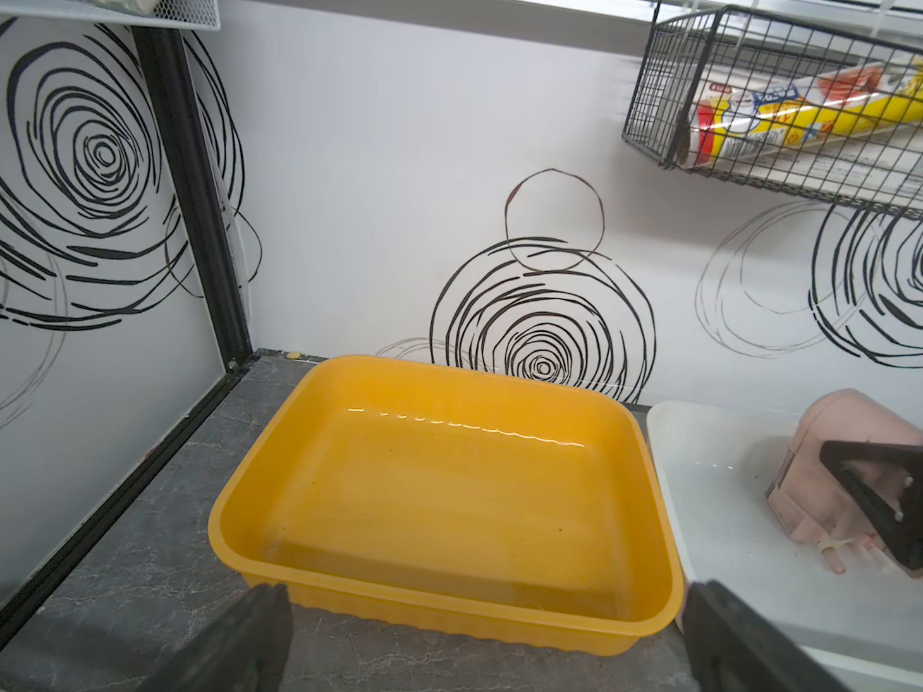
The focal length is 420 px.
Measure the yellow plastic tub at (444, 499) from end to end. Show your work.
Physical size ≈ 35.1 cm
Opposite edges: (240, 465), (672, 537)
Size in pixels = sqrt((672 - 240)^2 + (537 - 465)^2) = 438 px
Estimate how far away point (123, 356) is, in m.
0.440
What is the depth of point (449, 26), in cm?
42.6
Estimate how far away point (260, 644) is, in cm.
8.7
